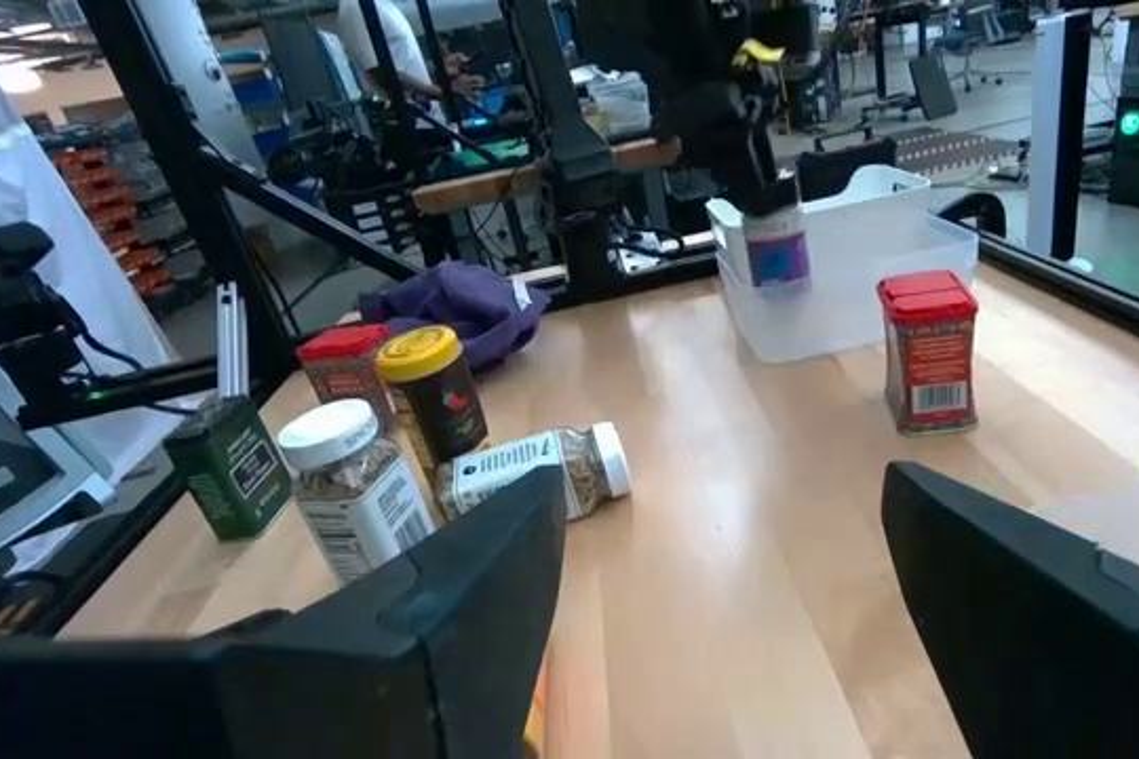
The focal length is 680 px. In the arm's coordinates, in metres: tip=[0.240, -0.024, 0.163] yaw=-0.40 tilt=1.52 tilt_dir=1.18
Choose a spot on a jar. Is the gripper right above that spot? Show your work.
Jar: pixel (777, 251)
Where the gripper would land: below the image
Error right in the image ~ 0.063 m
Error up in the image ~ 0.400 m
Image right, in the arm's axes = (cos(yaw), sin(yaw)) = (cos(-0.40), sin(-0.40)) = (0.921, -0.389)
Image up, in the arm's axes = (-sin(yaw), cos(yaw)) = (0.389, 0.921)
Move = error right * image right + error up * image up = 0.063 * (0.921, -0.389) + 0.400 * (0.389, 0.921) = (0.214, 0.344) m
Goal = tip + move = (0.240, -0.024) + (0.214, 0.344) = (0.454, 0.320) m
Distance to move = sqrt(0.214**2 + 0.344**2) = 0.405 m
Lined up (within 0.02 m)? 0.405 >= 0.02, so no
